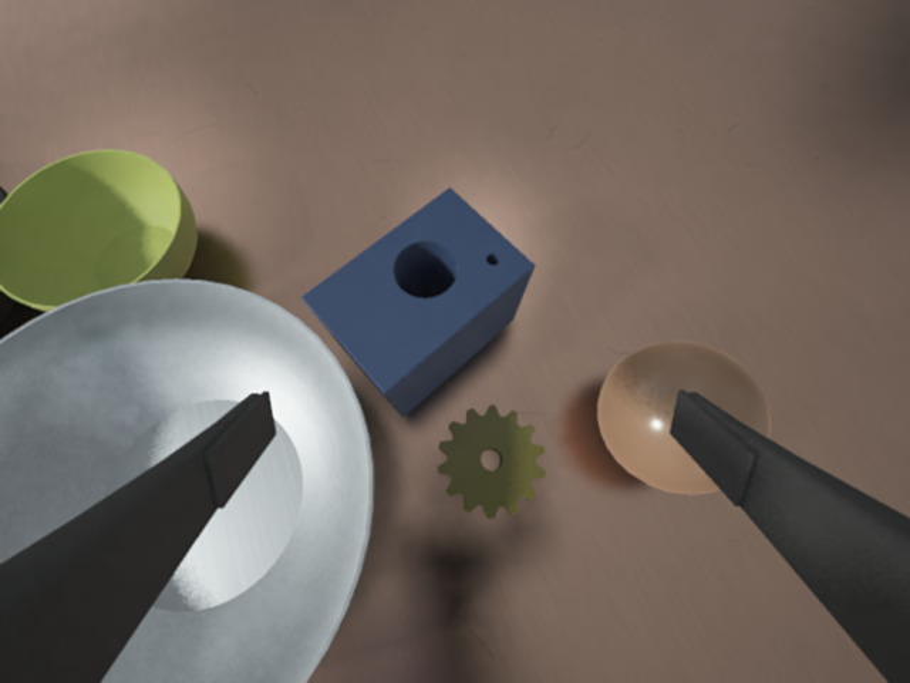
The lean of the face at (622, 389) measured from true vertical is 23°.
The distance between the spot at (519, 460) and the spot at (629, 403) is 0.060 metres.
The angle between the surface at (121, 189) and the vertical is 32°.
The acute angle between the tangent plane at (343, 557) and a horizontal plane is 50°.
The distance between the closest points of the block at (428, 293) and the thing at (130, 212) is 0.085 metres.
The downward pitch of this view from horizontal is 71°.
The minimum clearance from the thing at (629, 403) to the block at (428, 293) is 0.055 metres.
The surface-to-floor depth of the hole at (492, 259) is 0.008 metres.
